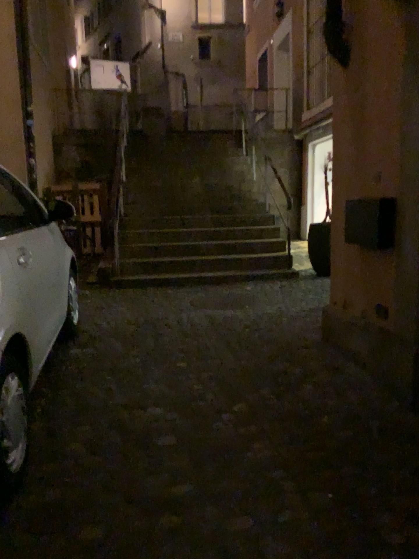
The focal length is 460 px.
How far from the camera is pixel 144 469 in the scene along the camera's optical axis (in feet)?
6.66

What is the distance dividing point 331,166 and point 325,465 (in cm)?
215

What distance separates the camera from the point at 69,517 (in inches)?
69.6

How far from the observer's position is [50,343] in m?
2.95

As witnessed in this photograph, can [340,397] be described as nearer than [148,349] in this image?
Yes

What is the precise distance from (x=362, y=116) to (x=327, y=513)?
231 centimetres

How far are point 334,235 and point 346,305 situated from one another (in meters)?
0.53

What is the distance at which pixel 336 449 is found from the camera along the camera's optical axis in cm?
213

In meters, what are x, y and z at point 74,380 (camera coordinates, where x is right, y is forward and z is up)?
(-0.87, 2.95, -0.69)

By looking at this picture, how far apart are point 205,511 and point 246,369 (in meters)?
1.32

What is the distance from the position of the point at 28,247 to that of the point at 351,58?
2.32 m

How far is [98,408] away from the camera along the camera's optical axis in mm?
2582

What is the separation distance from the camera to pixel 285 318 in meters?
4.00

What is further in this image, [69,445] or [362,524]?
[69,445]

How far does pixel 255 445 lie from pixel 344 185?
1.90 m

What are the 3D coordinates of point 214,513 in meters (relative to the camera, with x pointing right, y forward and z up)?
(0.02, 1.76, -0.92)

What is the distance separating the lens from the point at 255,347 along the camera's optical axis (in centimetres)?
339

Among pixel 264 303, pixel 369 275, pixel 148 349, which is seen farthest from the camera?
pixel 264 303

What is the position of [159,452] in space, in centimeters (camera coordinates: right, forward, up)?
(-23, 215, -84)

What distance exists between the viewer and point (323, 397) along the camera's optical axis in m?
2.63

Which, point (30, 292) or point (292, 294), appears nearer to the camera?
point (30, 292)

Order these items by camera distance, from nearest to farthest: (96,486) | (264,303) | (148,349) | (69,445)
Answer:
(96,486)
(69,445)
(148,349)
(264,303)

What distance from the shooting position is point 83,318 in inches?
163
